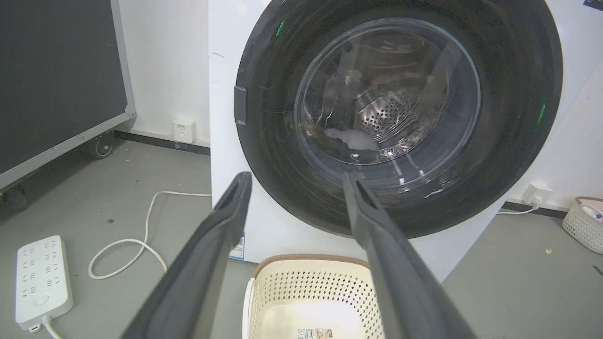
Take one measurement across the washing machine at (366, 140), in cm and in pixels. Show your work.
Real span ≈ 56.3 cm
Edge pixels: (211, 140), (544, 140)
Apparent span = 544 − 211 = 333 px
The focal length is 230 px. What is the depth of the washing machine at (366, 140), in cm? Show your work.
Distance from the camera = focal length × real span ÷ apparent span = 230 × 56.3 ÷ 333 = 38.9 cm
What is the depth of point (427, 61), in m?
0.367
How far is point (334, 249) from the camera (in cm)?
57.3
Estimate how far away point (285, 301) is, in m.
0.569
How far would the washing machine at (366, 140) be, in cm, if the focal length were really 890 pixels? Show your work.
Distance from the camera = focal length × real span ÷ apparent span = 890 × 56.3 ÷ 333 = 150.5 cm
